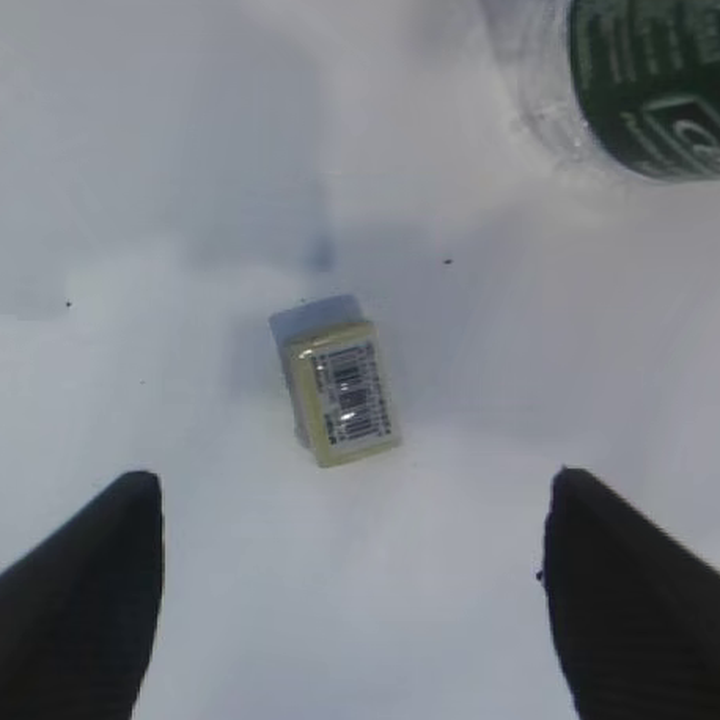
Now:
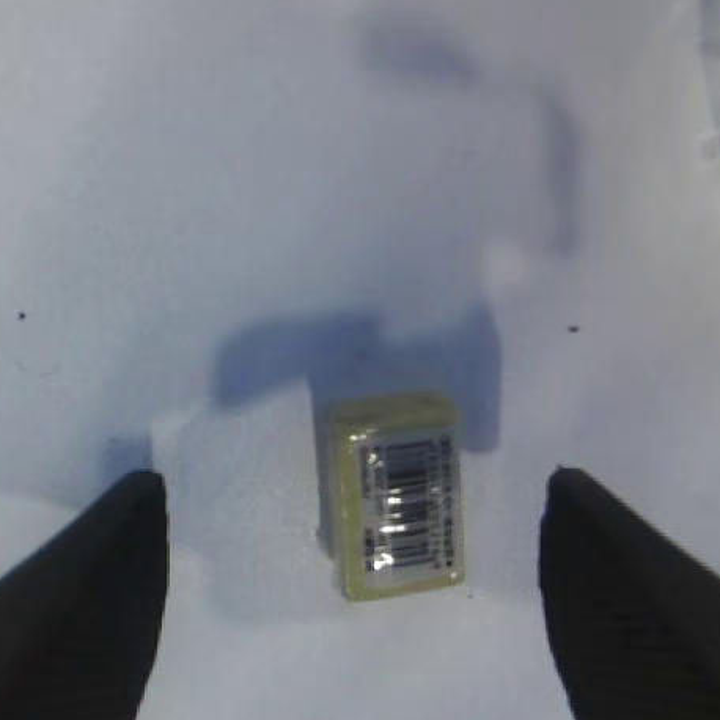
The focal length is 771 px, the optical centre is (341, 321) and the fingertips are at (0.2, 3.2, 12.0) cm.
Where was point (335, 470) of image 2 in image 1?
[299, 384]
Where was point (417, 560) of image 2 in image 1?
[365, 432]
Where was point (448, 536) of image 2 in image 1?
[384, 412]
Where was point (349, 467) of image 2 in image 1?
[306, 374]
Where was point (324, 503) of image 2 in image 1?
[296, 410]
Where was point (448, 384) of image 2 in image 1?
[367, 311]
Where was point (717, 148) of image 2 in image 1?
[520, 124]
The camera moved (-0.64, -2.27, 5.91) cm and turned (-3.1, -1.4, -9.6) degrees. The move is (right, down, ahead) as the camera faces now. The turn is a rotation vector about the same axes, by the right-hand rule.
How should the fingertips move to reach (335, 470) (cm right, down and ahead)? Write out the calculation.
Match in image 1: (299, 384)
Lens distortion: small
Corrected for the turn = (299, 384) rotated by (3.1, 1.4, 9.6) degrees = (311, 336)
Shift in y = 336 - 470 = -134 px
Pixels from centre = 336 - 321 = 15 px
Depth = (focal length * move down - pixels from centre * move ahead) / shift = (771 * (-2.27) - 15 * 5.91) / (-134) = (-1750.17 - 88.65) / (-134) = -1838.82 / (-134) = 13.7 cm
Right of the camera = (x - centre x) * depth / focal length = (335 - 341) * 13.7 / 771 = -0.1 cm
Down from the camera = (y - centre y) * depth / focal length = (470 - 321) * 13.7 / 771 = 2.6 cm
From the fingertips = (right, down, depth) - fingertips = (-0.1, 2.6, 13.7) - (0.2, 3.2, 12.0) = (-0.3, -0.6, 1.7) cm
Would the fingertips close on that exact spot? no
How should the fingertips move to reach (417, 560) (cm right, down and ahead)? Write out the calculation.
Match in image 1: (365, 432)
Lens distortion: small
Corrected for the turn = (365, 432) rotated by (3.1, 1.4, 9.6) degrees = (368, 394)
Shift in y = 394 - 560 = -166 px
Pixels from centre = 394 - 321 = 73 px
Depth = (focal length * move down - pixels from centre * move ahead) / shift = (771 * (-2.27) - 73 * 5.91) / (-166) = (-1750.17 - 431.43) / (-166) = -2181.6 / (-166) = 13.1 cm
Right of the camera = (x - centre x) * depth / focal length = (417 - 341) * 13.1 / 771 = 1.3 cm
Down from the camera = (y - centre y) * depth / focal length = (560 - 321) * 13.1 / 771 = 4.1 cm
From the fingertips = (right, down, depth) - fingertips = (1.3, 4.1, 13.1) - (0.2, 3.2, 12.0) = (1.1, 0.9, 1.1) cm
Would the fingertips close on that exact spot? maybe
